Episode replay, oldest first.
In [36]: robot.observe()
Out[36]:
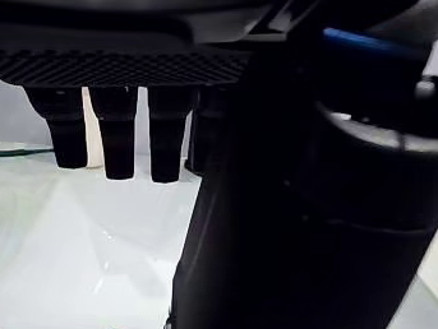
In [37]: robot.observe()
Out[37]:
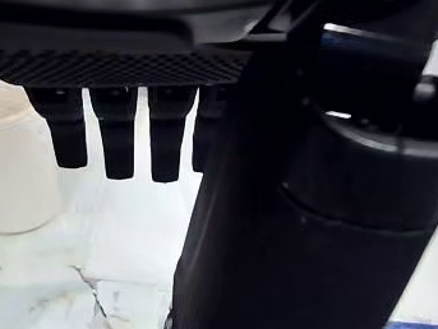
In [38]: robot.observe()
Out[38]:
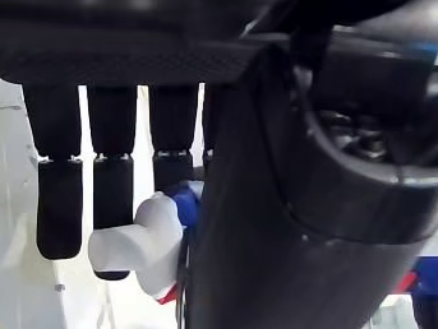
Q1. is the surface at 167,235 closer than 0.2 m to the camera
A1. Yep

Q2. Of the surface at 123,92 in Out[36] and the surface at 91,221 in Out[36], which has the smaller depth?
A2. Looks like the surface at 123,92 in Out[36].

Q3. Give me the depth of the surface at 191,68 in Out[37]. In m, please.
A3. About 0.073 m.

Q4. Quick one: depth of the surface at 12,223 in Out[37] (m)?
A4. It's 0.318 m away.

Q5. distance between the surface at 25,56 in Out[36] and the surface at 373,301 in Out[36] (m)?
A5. Around 0.069 m.

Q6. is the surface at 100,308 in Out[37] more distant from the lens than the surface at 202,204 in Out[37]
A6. Yep

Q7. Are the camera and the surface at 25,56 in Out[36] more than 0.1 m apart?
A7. Nope

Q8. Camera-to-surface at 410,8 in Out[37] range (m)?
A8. Maybe 0.052 m.

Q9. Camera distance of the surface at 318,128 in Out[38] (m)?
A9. About 0.053 m.

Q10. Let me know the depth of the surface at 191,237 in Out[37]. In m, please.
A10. It's about 0.072 m away.

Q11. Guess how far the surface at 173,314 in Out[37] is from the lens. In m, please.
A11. That's 0.079 m.

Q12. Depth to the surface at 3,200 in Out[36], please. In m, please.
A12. The camera is 0.499 m from the surface at 3,200 in Out[36].

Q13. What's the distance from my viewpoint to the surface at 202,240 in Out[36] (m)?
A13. It's about 0.065 m away.

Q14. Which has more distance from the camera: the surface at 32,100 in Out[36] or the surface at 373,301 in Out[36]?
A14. The surface at 32,100 in Out[36] is the more distant one.

